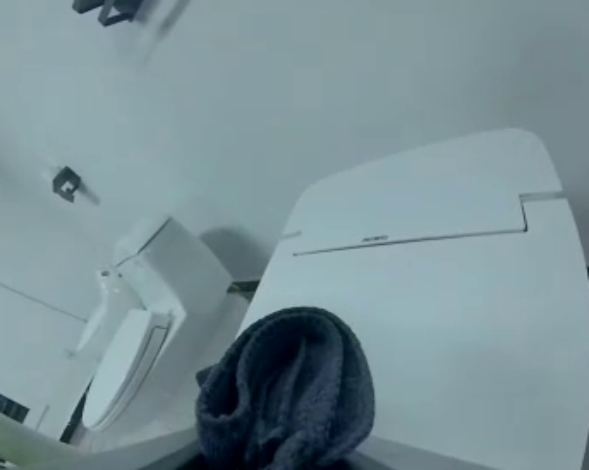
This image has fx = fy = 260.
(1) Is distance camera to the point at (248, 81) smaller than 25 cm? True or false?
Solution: False
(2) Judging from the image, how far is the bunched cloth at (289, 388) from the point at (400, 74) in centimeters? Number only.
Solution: 52.2
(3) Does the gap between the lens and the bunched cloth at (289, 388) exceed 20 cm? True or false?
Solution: False
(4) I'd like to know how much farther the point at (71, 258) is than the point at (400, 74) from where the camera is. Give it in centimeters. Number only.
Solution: 136.5
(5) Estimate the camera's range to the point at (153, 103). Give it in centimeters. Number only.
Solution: 66.2
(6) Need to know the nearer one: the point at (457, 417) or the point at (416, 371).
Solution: point at (457, 417)
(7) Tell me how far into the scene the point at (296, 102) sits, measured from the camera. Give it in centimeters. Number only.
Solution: 54.6
